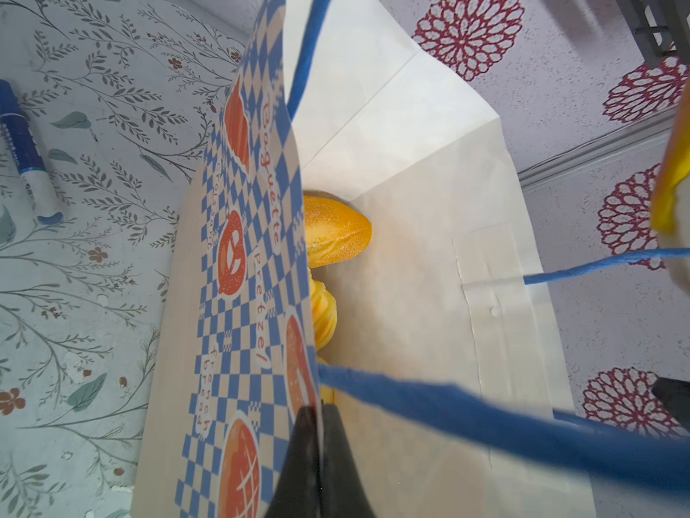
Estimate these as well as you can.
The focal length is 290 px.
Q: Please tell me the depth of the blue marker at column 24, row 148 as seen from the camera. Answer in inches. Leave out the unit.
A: 9.2
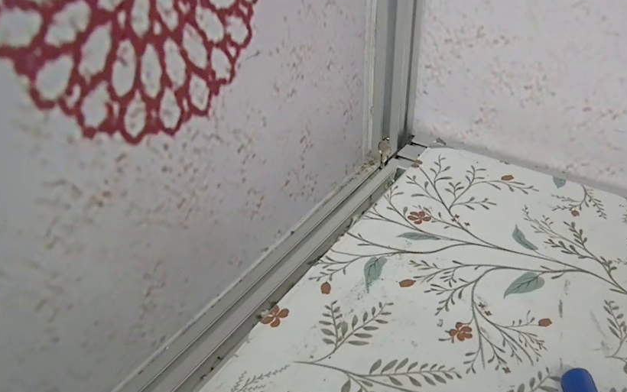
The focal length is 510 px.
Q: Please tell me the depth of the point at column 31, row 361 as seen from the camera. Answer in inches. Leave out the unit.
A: 10.5
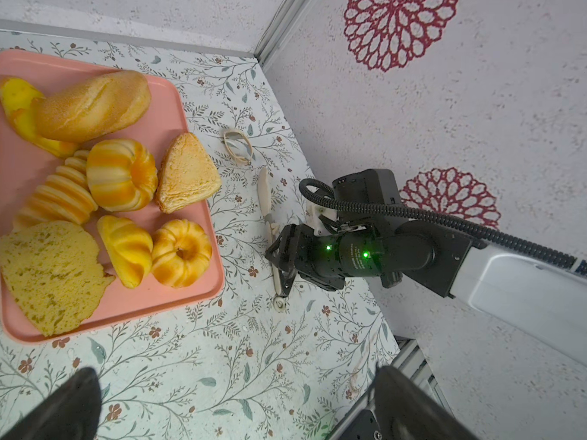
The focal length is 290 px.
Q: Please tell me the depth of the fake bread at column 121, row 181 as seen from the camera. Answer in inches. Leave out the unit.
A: 12.3
